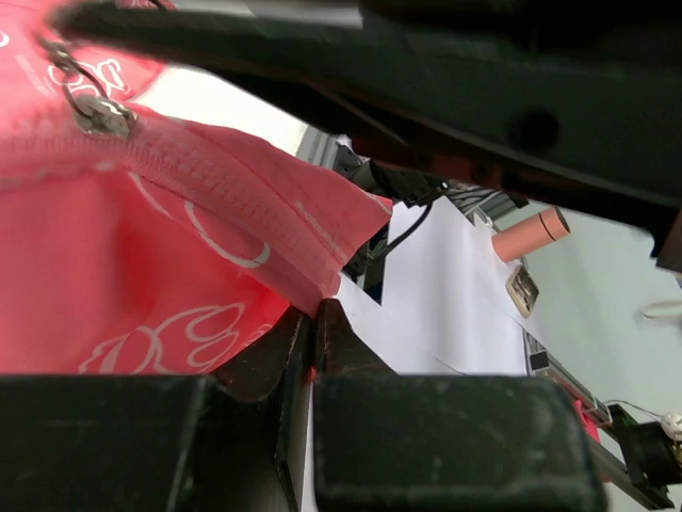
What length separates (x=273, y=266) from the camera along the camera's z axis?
140 mm

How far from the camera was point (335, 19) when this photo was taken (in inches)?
2.61

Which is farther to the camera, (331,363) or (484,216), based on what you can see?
(484,216)

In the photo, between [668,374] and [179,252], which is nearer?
[179,252]

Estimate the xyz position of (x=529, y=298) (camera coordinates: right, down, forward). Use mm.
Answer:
(400, 77, 850)

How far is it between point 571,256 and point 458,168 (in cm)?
193.0

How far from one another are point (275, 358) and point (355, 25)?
0.066 metres

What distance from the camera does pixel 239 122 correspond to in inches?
17.71

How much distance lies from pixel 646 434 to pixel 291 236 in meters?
0.916

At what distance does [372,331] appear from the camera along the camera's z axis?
0.457m

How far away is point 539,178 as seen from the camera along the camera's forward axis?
0.341 ft

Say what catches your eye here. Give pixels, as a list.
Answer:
- zipper slider [101,115]

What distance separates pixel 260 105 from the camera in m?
0.494

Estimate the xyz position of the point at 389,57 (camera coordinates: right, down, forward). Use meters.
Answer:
(0.009, -0.033, 0.068)

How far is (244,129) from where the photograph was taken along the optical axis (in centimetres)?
45.0

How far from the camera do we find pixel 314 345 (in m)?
0.125

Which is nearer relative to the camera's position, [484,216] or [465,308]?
[465,308]
